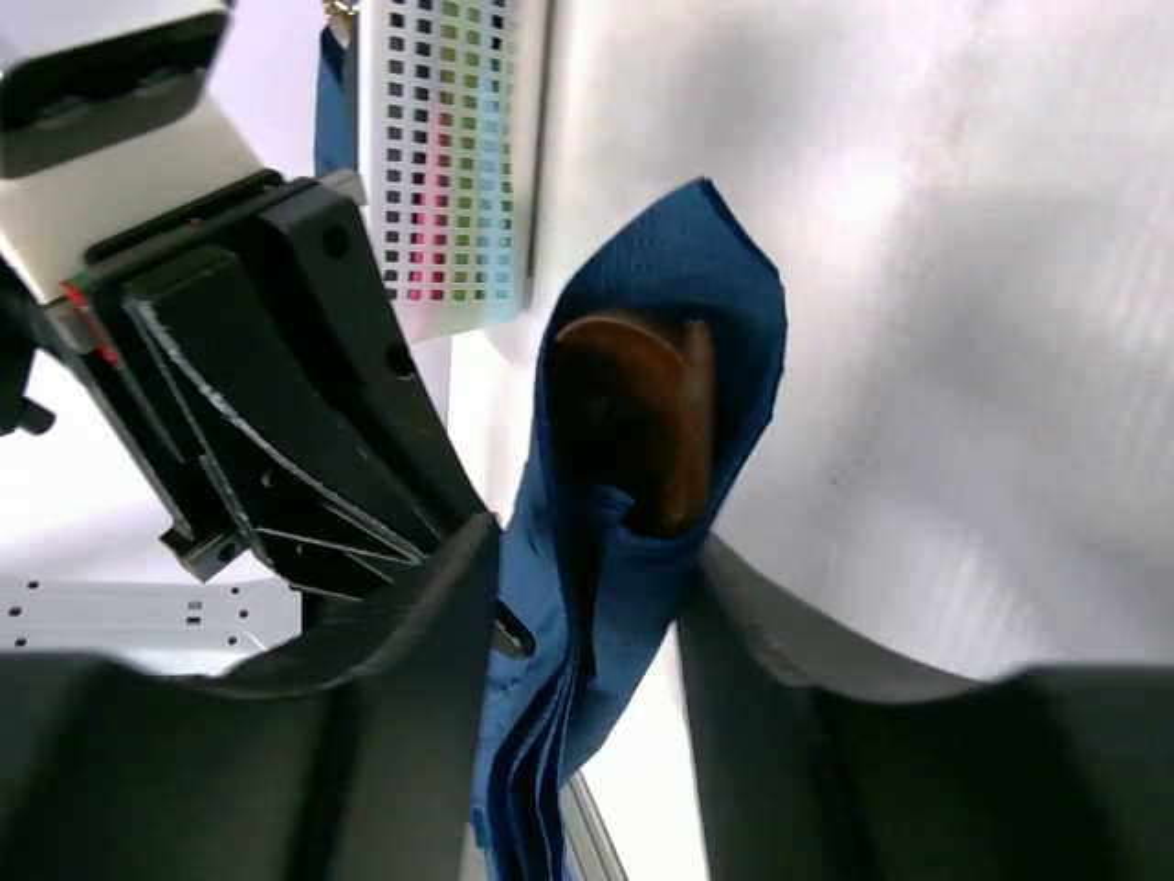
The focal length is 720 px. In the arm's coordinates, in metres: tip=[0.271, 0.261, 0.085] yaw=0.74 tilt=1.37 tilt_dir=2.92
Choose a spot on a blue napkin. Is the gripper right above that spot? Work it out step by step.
Blue napkin: at (683, 261)
Spot straight below the gripper: (870, 526)
Gap right in the image ≈ 0.043 m (measured in the arm's xy plane; from this camera angle, the point appears left of the landing spot)
Gap up in the image ≈ 0.045 m
Image right, in the arm's axes = (cos(yaw), sin(yaw)) = (cos(0.74), sin(0.74)) = (0.738, 0.674)
Image up, in the arm's axes = (-sin(yaw), cos(yaw)) = (-0.674, 0.738)
Move = gap right × image right + gap up × image up = 0.043 × (0.738, 0.674) + 0.045 × (-0.674, 0.738) = (0.001, 0.062) m
Target = tip + move = (0.271, 0.261) + (0.001, 0.062) = (0.272, 0.323) m
Length of the move = √(0.001² + 0.062²) = 0.062 m
Lined up (within 0.02 m)? 0.062 ≥ 0.02, so no
